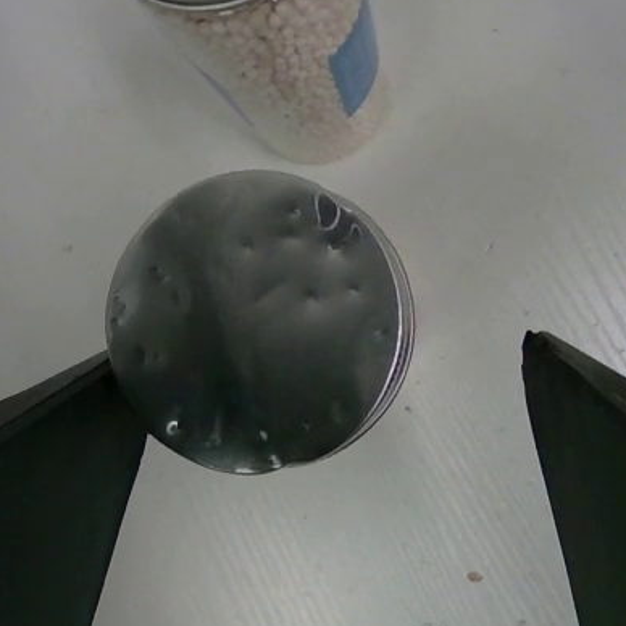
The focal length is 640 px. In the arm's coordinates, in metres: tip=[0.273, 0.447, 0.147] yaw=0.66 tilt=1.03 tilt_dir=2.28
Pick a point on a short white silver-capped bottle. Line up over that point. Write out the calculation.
Short white silver-capped bottle: pixel (260, 318)
Going straight down, the gripper lands at: (339, 348)
Gap right in the image ≈ -0.009 m
Gap up in the image ≈ 0.005 m
Image right, in the arm's axes = (cos(yaw), sin(yaw)) = (cos(0.66), sin(0.66)) = (0.790, 0.613)
Image up, in the arm's axes = (-sin(yaw), cos(yaw)) = (-0.613, 0.790)
Move = gap right × image right + gap up × image up = -0.009 × (0.790, 0.613) + 0.005 × (-0.613, 0.790) = (-0.010, -0.002) m
Target = tip + move = (0.273, 0.447) + (-0.010, -0.002) = (0.263, 0.445) m
Distance to move = √((-0.010)² + (-0.002)²) = 0.010 m
Lined up before moving (within 0.02 m)? 0.010 < 0.02, so yes
